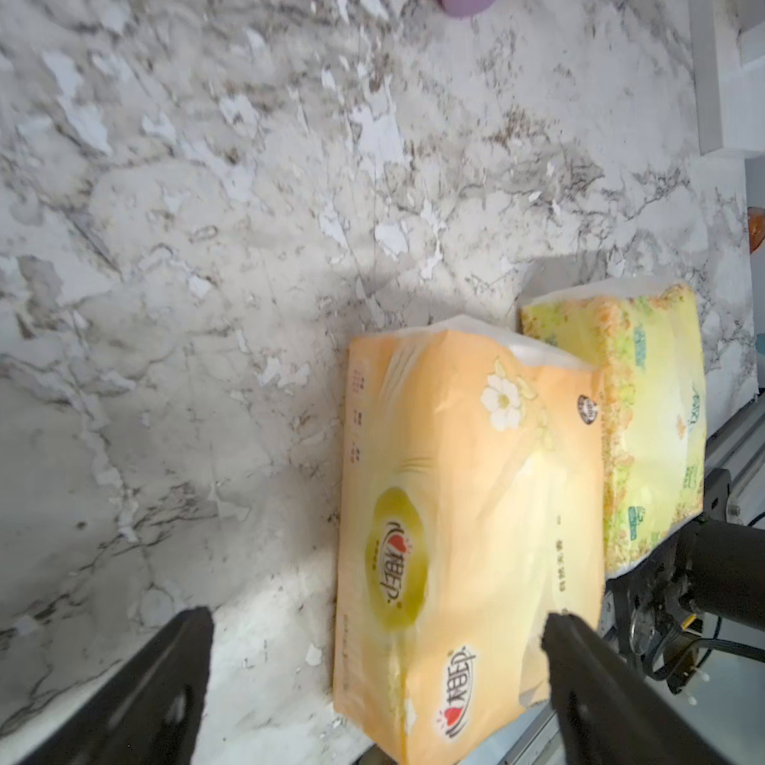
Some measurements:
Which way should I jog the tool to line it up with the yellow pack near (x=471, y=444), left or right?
Hmm, right.
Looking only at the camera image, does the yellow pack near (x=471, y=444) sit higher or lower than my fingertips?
The yellow pack near (x=471, y=444) is higher in the camera image.
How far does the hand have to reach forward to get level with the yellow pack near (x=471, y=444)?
4.2 cm or so.
